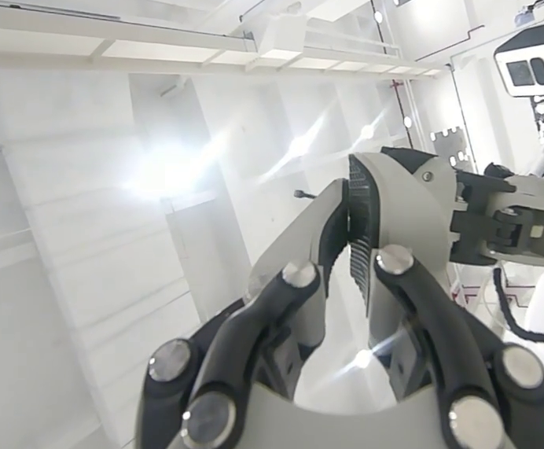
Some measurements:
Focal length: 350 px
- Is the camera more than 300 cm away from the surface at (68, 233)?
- yes
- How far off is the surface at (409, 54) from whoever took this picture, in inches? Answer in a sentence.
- Relative to the camera, the surface at (409, 54) sits at a depth of 266.3 in.
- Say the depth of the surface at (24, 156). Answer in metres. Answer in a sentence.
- In camera coordinates, the surface at (24, 156) has a depth of 3.883 m.
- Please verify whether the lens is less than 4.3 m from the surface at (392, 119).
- no
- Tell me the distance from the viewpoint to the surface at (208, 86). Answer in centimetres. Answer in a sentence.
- Looking through the camera, the surface at (208, 86) is about 497.1 cm away.
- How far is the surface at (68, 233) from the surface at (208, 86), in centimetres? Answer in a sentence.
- Measured point to point, the surface at (68, 233) and the surface at (208, 86) are 245.1 cm apart.
